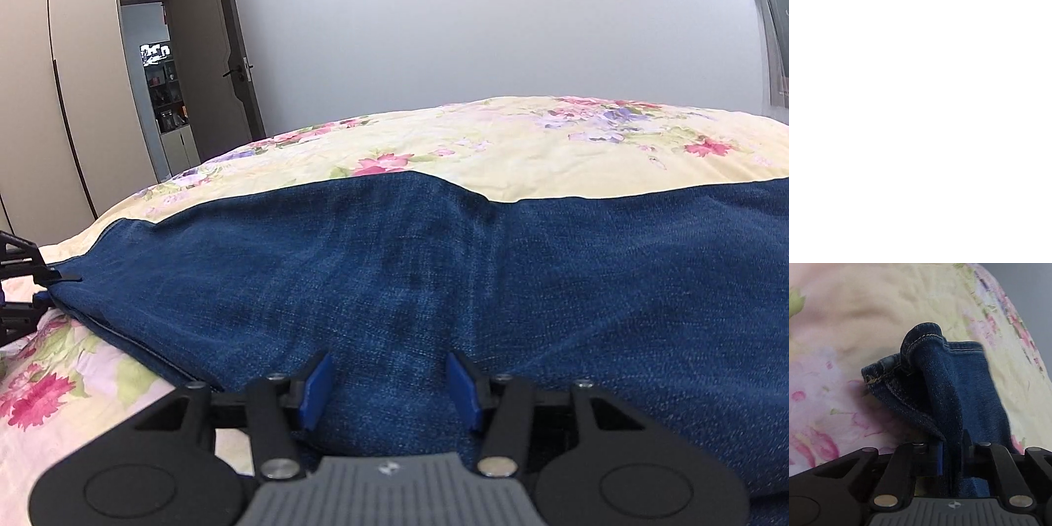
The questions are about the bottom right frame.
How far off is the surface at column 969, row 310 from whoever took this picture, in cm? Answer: 36.2 centimetres
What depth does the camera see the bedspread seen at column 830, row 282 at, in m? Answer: 0.151 metres
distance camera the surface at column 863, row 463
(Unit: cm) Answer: 8.8 centimetres
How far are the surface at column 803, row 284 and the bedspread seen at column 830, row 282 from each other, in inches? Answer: 1.0 inches
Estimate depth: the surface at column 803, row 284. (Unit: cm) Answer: 13.0 centimetres
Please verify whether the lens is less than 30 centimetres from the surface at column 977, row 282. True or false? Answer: False
